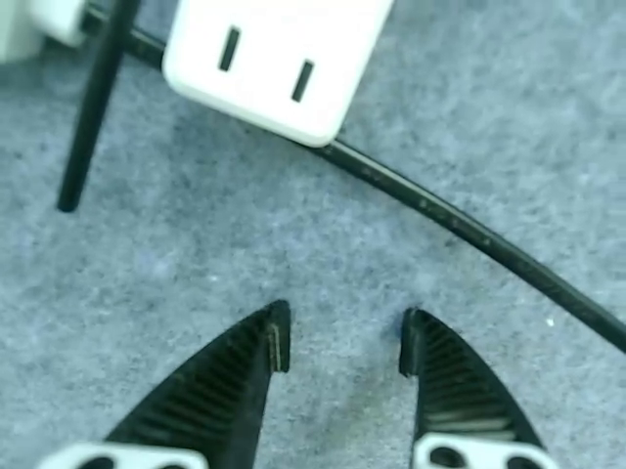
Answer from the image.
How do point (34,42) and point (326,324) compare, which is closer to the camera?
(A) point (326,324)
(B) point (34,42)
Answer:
B
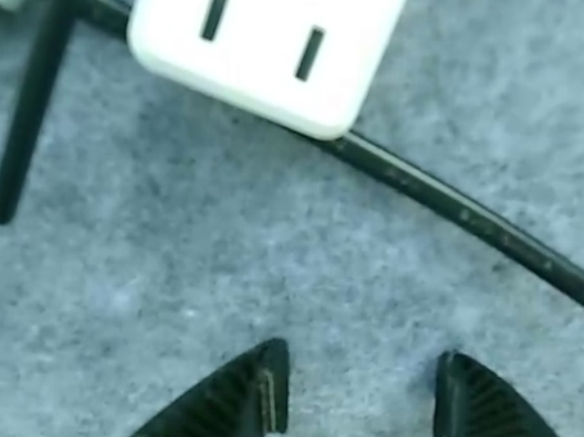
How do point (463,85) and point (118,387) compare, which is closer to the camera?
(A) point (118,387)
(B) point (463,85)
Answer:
B
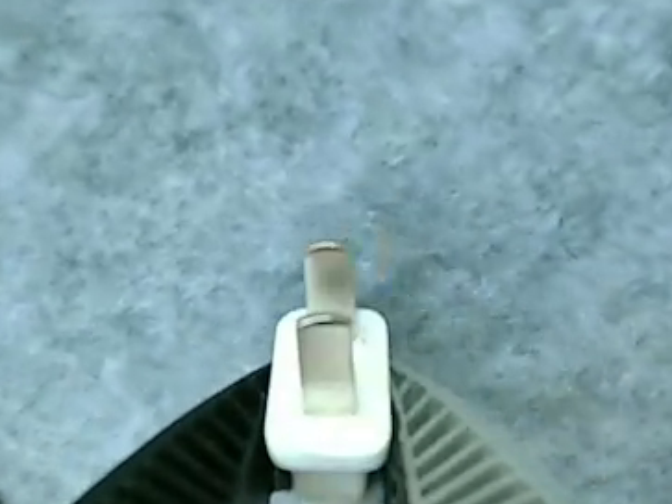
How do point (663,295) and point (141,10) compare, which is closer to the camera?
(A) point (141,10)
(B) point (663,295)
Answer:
A
